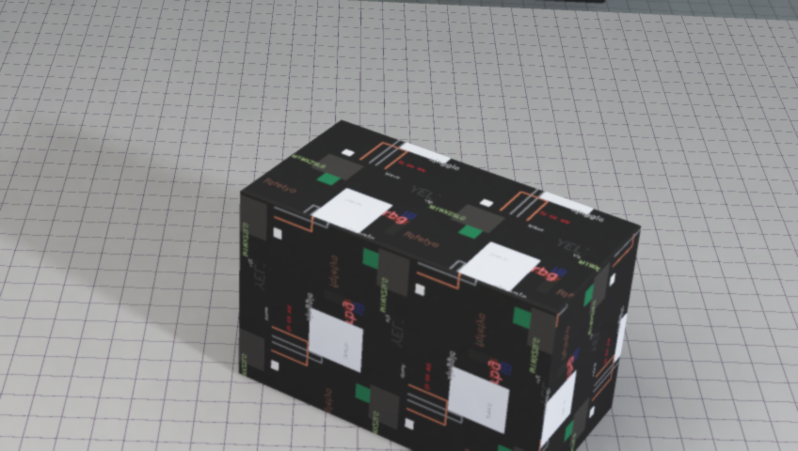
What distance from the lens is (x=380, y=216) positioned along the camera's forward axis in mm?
569

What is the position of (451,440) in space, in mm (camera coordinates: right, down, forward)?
(18, 75, 578)

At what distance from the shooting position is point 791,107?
0.834 meters

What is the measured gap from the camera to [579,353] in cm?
56.1

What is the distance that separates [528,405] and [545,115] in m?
0.286

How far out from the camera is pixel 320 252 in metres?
0.572

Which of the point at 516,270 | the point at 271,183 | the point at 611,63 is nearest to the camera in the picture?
the point at 516,270

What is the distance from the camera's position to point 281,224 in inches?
22.66

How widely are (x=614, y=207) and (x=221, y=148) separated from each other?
183 millimetres

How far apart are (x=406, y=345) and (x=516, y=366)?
4.3 centimetres

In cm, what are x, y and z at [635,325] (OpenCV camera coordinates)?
(9.6, 4.0, 66.5)

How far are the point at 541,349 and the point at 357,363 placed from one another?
7.9 centimetres

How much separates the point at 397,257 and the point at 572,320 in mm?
62

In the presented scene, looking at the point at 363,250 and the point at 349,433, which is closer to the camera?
the point at 363,250

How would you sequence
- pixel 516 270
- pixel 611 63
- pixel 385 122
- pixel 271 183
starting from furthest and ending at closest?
1. pixel 611 63
2. pixel 385 122
3. pixel 271 183
4. pixel 516 270

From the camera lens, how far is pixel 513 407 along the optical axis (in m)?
0.556

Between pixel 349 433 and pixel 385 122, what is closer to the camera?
pixel 349 433

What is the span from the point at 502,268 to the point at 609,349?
0.068 meters

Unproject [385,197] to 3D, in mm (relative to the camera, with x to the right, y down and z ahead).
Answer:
(-5, -10, 580)

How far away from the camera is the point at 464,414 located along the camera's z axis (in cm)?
56.9

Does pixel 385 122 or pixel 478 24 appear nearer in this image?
pixel 385 122

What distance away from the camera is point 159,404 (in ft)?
1.988

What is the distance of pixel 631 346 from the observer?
653mm
